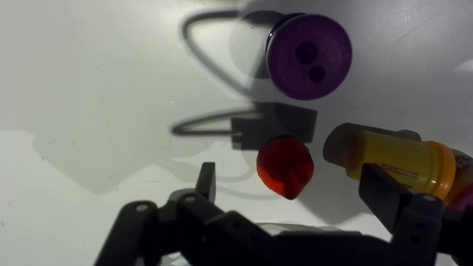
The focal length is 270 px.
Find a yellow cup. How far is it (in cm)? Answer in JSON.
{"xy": [418, 163], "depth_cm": 18.5}
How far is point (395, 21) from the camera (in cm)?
18.5
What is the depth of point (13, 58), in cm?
22.0
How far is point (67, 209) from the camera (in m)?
0.284
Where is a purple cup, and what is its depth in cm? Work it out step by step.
Position in the image: (308, 45)
Opposite edges: (266, 53), (351, 61)
Size in the image = sqrt((351 - 266)**2 + (61 - 53)**2) = 85 px
Physical size ~ 4.5 cm
Distance = focal length * physical size / size in the image = 270 * 4.5 / 85 = 14.3 cm
